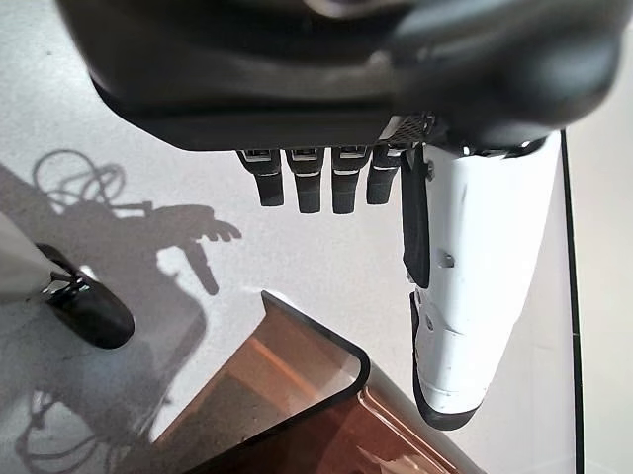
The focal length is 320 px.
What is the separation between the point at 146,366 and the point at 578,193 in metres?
1.71

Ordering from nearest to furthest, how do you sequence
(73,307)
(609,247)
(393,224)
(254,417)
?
(73,307), (254,417), (393,224), (609,247)

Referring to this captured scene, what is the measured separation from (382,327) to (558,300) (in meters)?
1.01

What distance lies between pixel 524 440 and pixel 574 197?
102.3cm

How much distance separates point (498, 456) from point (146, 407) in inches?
41.34

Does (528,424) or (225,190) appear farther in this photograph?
(528,424)

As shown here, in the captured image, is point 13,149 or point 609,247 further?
point 609,247

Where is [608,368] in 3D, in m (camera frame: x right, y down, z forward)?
(1.115, 0.534, 1.245)

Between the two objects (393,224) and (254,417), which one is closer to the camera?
(254,417)

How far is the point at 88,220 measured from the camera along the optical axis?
0.47 metres

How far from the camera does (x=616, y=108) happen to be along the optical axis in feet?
4.24

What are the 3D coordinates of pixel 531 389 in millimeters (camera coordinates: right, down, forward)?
(738, 560, 1138)

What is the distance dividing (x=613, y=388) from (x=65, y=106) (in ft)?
6.08

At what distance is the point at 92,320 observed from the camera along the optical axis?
0.42m

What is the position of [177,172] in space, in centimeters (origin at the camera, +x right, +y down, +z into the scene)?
(-25.3, -10.4, 54.7)

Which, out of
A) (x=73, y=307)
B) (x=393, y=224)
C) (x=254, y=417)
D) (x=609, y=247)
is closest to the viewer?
(x=73, y=307)

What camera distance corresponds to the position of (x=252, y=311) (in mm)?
595

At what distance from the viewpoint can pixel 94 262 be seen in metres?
0.47

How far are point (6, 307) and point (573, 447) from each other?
1.83 meters

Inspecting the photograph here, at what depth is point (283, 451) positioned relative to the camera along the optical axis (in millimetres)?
315

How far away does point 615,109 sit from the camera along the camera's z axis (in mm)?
1296

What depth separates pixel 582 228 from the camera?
137.9cm

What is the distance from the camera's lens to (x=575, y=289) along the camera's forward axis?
1366 millimetres
